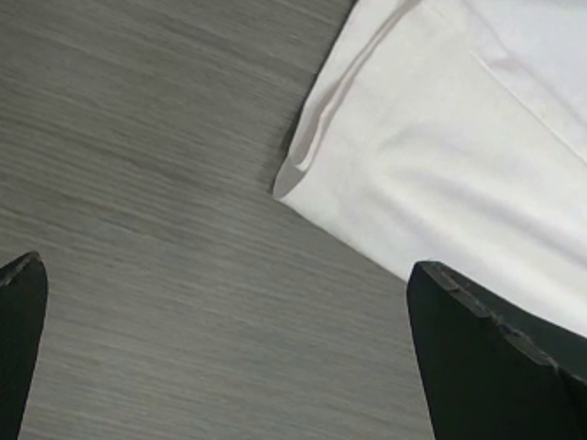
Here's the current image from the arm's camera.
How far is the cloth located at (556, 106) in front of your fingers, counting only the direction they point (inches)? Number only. 7.5
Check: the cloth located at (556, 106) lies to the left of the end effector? no
